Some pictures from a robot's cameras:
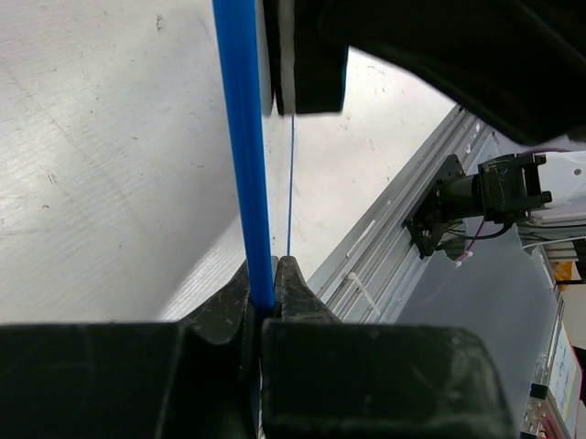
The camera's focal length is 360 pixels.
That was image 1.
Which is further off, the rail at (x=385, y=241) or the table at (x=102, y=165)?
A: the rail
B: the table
A
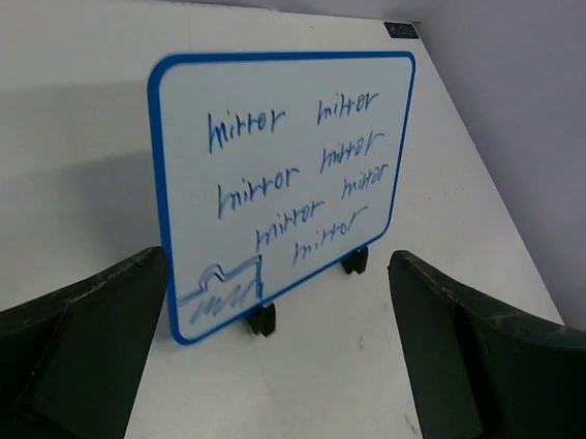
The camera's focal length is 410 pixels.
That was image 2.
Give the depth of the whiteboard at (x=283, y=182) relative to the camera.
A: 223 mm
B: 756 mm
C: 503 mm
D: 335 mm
D
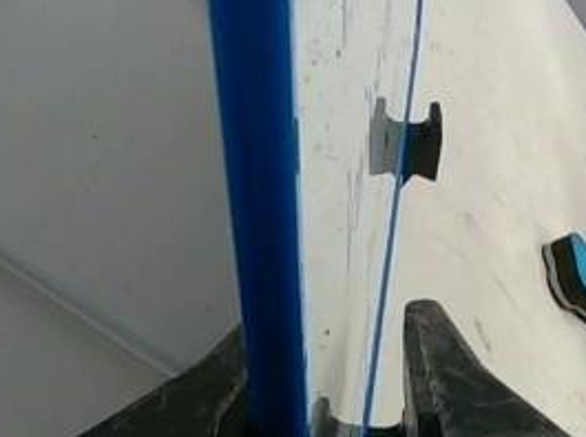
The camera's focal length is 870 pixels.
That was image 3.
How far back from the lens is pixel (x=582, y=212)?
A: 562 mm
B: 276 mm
A
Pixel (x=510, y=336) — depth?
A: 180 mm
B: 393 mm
B
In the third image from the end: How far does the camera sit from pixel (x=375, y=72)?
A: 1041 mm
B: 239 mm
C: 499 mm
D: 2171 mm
C
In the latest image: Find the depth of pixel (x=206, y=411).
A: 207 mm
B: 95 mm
B
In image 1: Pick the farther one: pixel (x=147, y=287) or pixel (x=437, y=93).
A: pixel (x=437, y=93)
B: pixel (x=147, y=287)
A
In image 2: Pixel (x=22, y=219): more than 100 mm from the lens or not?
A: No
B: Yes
B
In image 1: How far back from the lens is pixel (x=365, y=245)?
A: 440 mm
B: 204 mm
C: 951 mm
A
